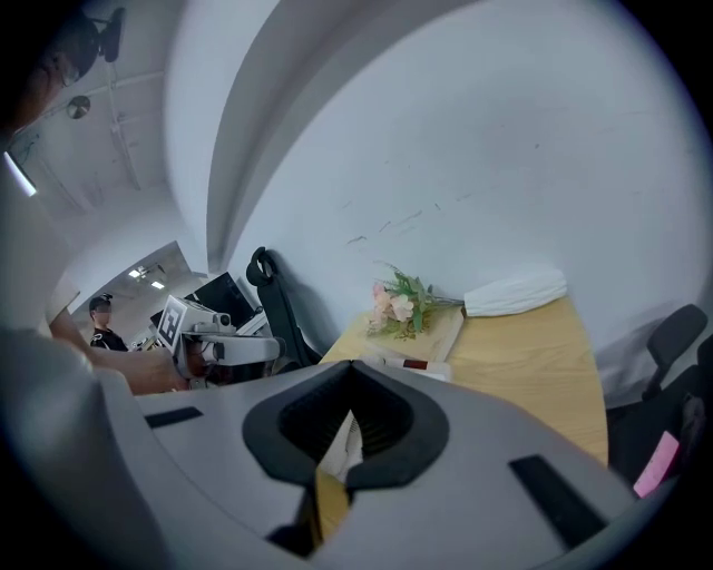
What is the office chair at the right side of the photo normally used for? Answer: Sitting on
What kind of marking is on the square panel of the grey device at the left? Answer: A black and white geometric pattern
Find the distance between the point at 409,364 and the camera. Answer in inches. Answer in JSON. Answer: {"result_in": 9.6}
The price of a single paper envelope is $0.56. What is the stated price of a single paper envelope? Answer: $0.56
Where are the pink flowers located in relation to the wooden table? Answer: The pink flowers are lying on top of the wooden table.
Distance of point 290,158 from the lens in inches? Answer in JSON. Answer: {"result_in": 18.3}
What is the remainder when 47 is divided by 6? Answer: The remainder when 47 is divided by 6 is 5.
